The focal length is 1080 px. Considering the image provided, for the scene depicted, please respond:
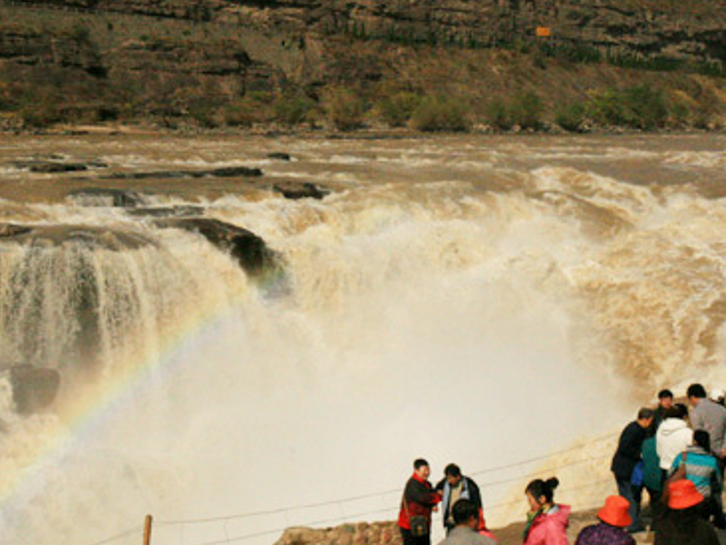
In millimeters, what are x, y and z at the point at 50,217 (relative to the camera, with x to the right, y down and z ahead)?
(-6383, -1118, 21904)

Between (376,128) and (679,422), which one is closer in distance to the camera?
(679,422)

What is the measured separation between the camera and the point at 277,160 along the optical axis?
39019 millimetres

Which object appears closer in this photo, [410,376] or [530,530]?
[530,530]

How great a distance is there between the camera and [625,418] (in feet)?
59.1

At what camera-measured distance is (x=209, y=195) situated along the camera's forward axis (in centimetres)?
2626

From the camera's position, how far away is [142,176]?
30.5 m

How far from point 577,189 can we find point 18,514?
21813mm

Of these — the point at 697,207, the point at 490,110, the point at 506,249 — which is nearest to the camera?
the point at 506,249

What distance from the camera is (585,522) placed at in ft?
32.9

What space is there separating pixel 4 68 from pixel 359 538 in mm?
60207

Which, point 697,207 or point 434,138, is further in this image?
point 434,138

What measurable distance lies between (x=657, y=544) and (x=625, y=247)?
19.9 meters

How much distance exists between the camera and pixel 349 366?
19955 millimetres

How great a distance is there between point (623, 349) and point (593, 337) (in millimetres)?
721

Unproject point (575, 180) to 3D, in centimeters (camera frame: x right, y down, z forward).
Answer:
(660, -288, 3355)

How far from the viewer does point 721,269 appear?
922 inches

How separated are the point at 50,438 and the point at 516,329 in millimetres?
9387

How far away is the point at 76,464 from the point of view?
49.5ft

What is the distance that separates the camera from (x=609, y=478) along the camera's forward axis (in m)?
12.2

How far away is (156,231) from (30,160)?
15.6 metres

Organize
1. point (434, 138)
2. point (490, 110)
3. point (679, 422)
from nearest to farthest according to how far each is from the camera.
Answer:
point (679, 422) < point (434, 138) < point (490, 110)

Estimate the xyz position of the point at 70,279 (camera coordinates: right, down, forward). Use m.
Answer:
(-5.03, 0.12, 18.48)
